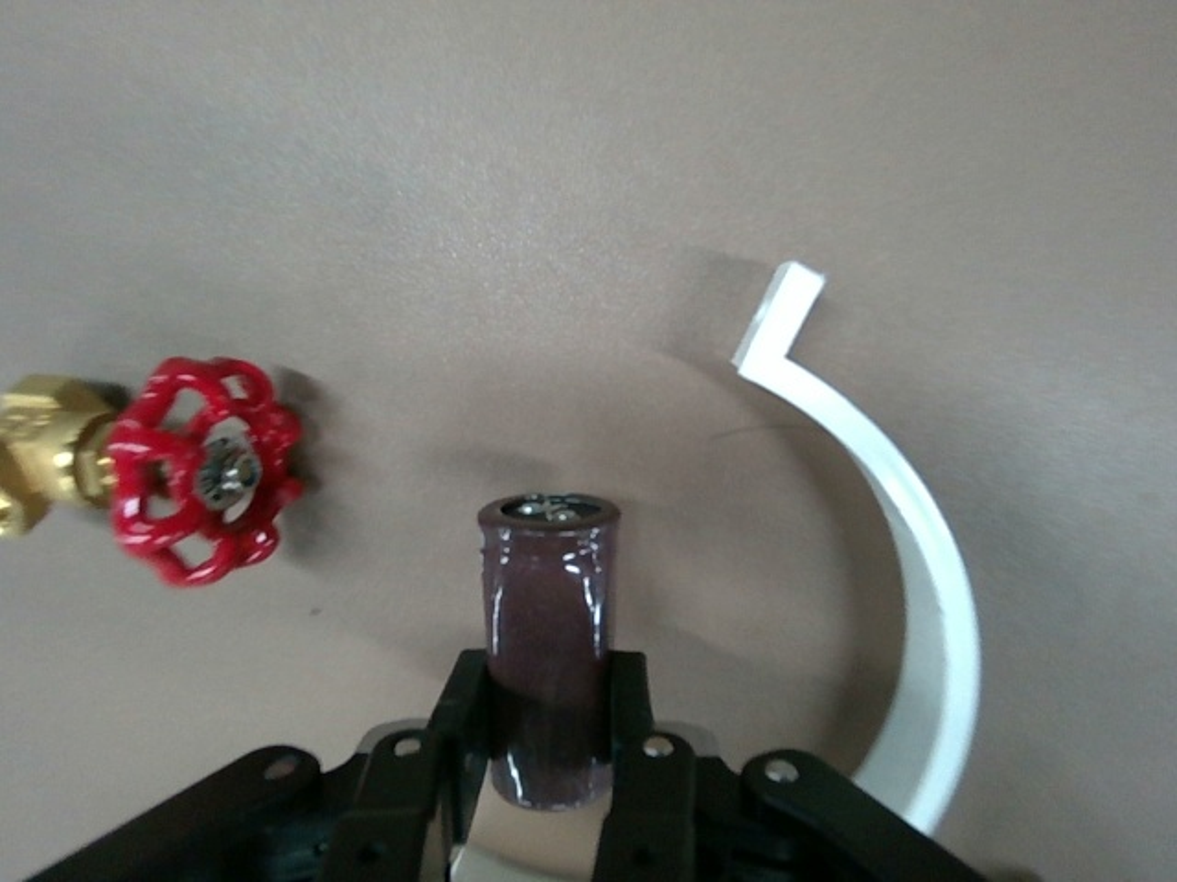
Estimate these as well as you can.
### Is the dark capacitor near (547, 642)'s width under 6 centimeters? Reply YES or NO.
YES.

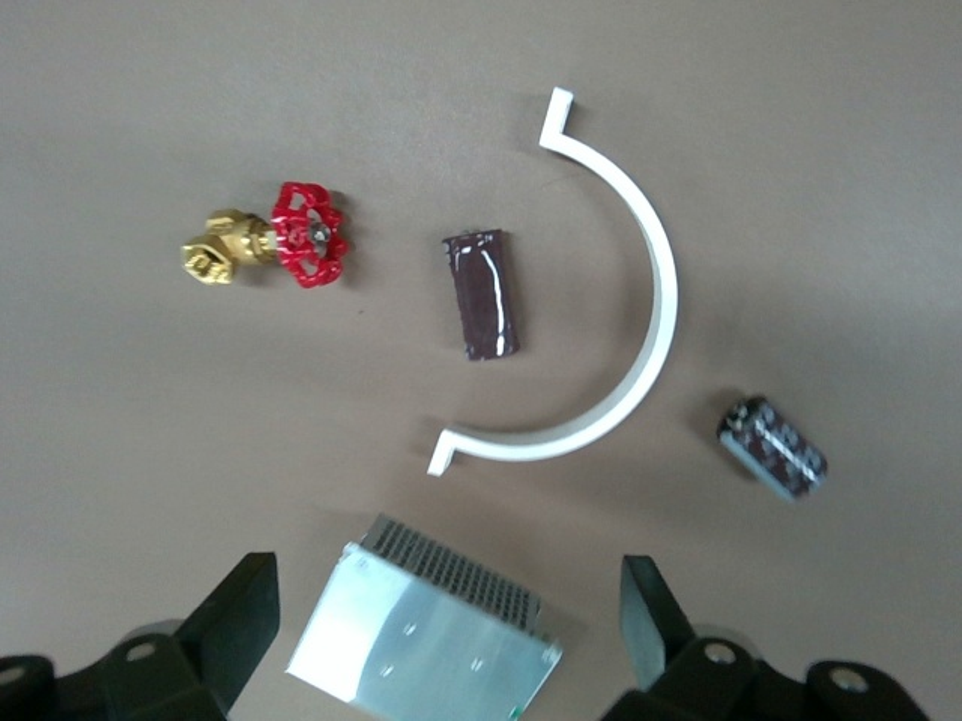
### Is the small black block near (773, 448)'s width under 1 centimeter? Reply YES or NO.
NO.

